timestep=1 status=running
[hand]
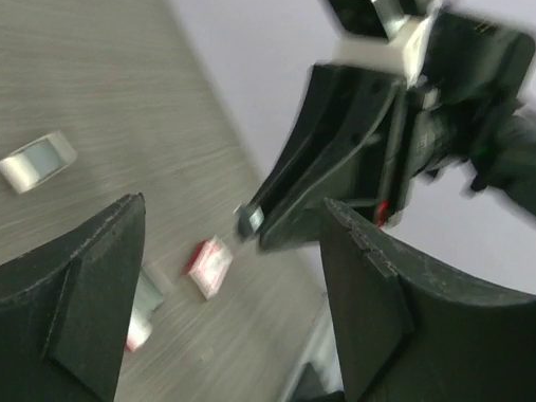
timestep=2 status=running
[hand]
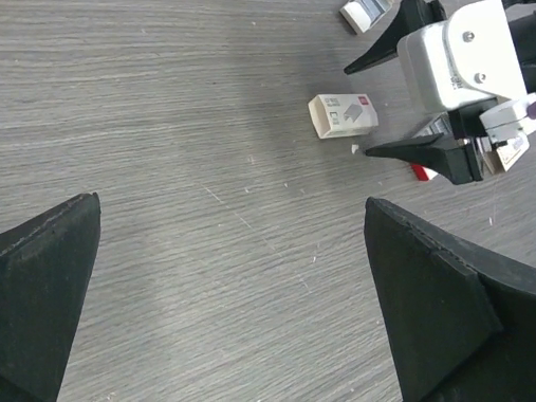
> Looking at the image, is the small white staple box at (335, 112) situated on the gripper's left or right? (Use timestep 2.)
right
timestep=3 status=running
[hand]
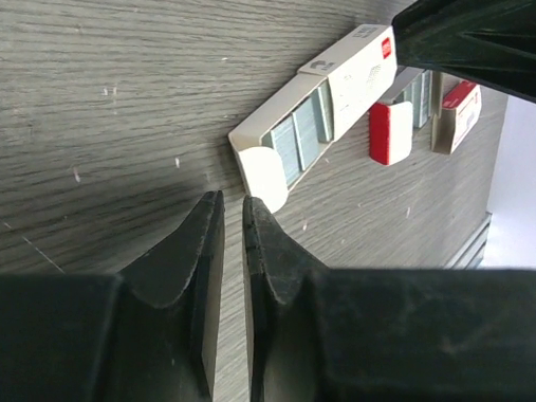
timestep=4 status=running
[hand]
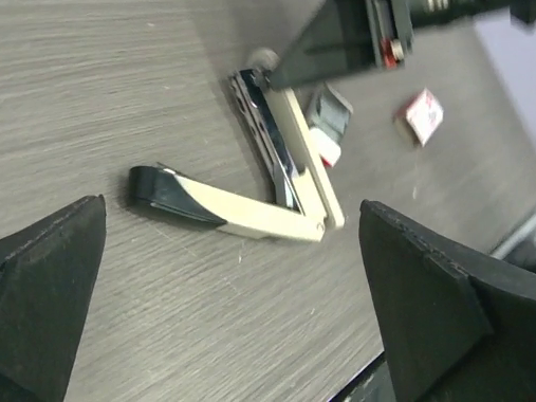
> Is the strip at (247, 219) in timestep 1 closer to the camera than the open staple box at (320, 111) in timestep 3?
No.
